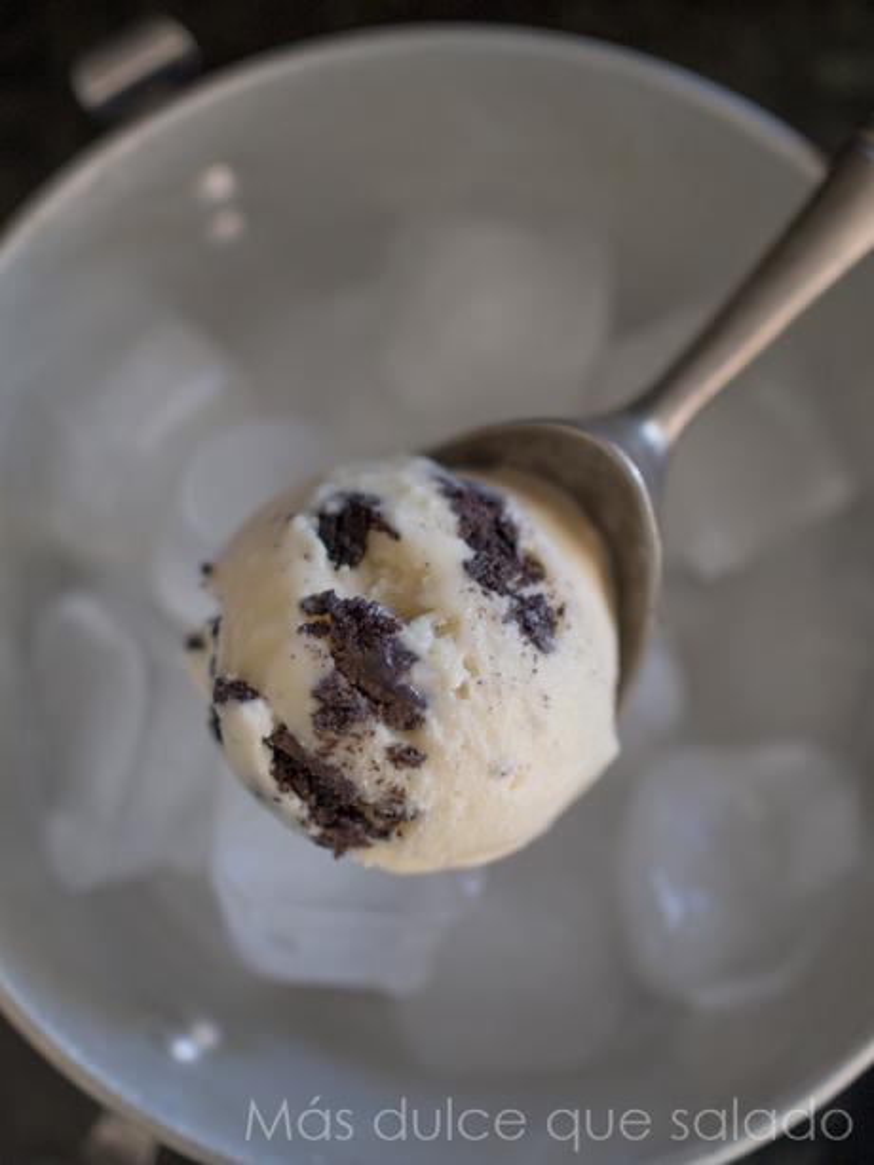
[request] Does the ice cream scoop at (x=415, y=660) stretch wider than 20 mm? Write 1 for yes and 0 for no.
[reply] 1
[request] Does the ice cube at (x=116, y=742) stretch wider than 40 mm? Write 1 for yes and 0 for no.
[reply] 0
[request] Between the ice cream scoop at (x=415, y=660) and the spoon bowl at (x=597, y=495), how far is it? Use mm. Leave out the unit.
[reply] 44
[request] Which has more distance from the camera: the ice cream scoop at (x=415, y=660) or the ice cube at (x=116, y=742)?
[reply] ice cube
